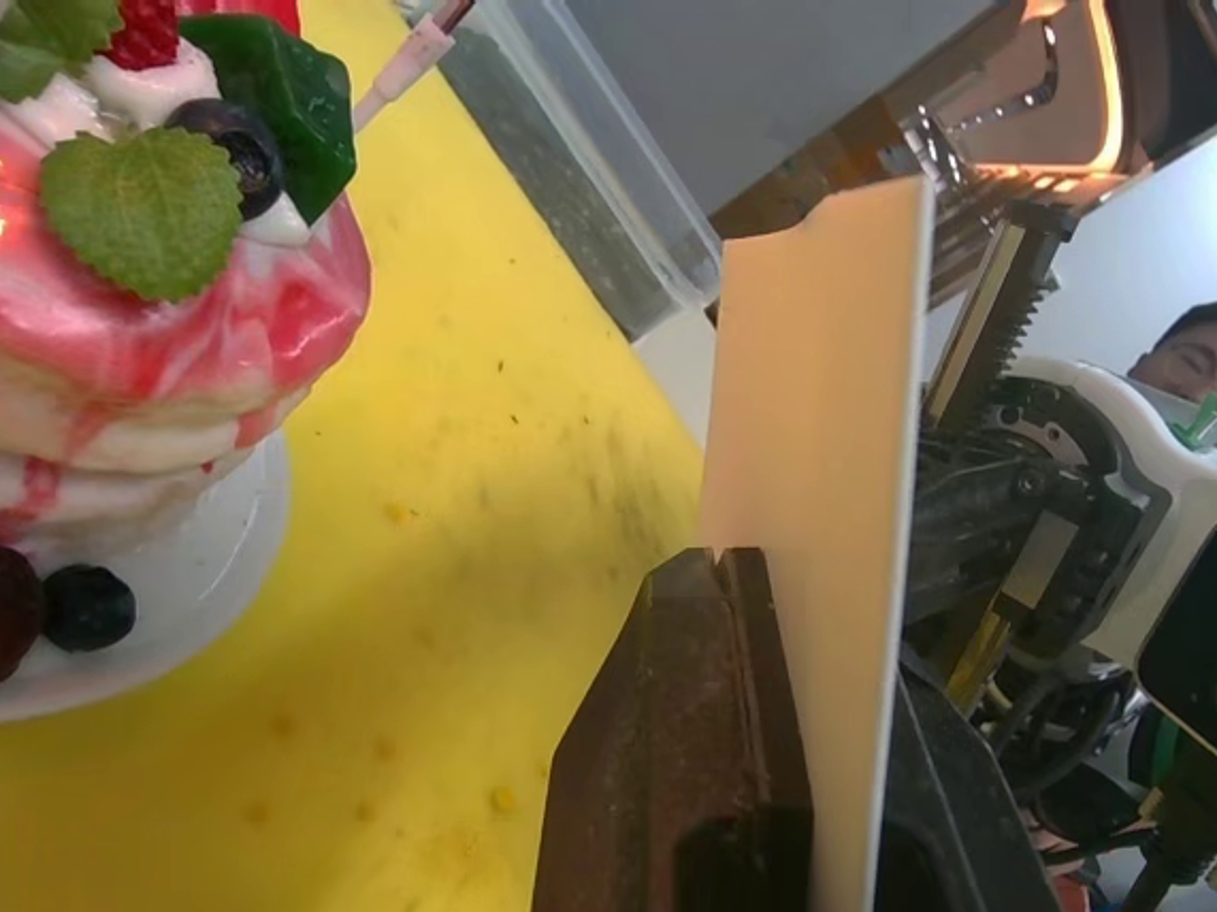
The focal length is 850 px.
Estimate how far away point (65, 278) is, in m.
0.085
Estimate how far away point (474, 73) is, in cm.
39.8
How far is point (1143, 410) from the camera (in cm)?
16.9
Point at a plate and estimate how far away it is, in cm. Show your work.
Location: (197, 574)
Edges: (118, 556), (192, 655)
Apparent span = √((192 - 118)² + (655 - 556)²) = 124 px
Real span ≈ 1.9 cm
Distance = focal length · real span / apparent span = 850 · 1.9 / 124 = 13.0 cm
